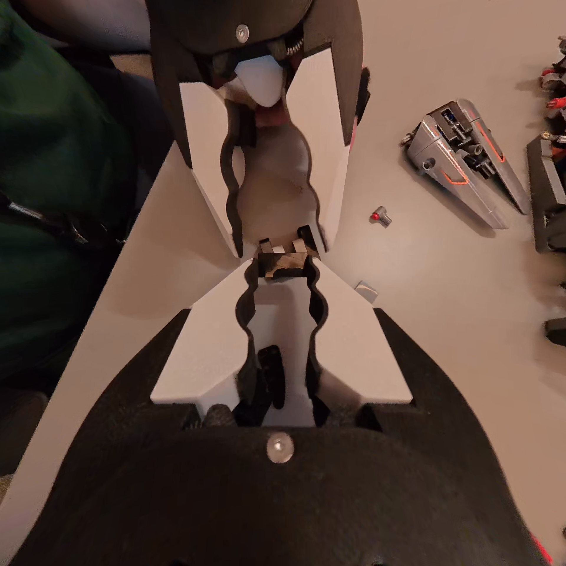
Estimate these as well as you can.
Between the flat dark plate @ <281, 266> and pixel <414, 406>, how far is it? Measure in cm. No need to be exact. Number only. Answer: 11
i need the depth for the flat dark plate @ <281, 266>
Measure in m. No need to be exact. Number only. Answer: 0.15
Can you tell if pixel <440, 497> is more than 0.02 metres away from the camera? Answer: yes
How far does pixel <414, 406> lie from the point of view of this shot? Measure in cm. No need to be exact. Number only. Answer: 6
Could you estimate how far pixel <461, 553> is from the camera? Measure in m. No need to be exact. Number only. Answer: 0.04
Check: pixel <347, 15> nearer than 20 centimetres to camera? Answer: yes
